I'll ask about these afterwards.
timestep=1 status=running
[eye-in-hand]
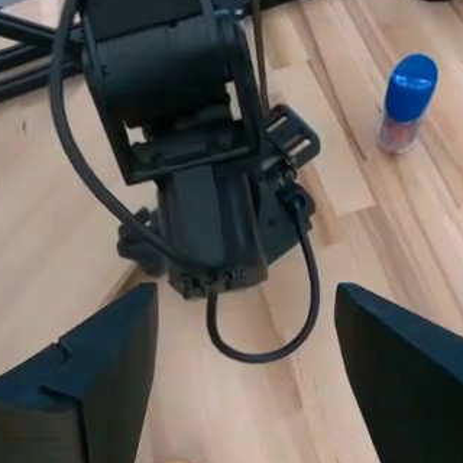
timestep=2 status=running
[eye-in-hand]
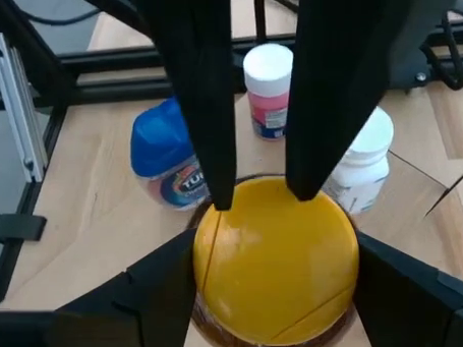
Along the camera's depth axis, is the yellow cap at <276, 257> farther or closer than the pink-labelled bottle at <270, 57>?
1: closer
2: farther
1
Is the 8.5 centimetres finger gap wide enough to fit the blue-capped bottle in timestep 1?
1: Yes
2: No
1
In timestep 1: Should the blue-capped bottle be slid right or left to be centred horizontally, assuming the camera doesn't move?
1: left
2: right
1
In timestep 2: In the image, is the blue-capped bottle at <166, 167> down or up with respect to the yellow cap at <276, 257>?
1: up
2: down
1
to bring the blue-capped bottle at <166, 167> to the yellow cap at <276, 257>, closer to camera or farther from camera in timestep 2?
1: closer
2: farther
1
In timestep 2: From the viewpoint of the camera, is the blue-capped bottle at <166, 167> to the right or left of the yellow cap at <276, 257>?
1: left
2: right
1
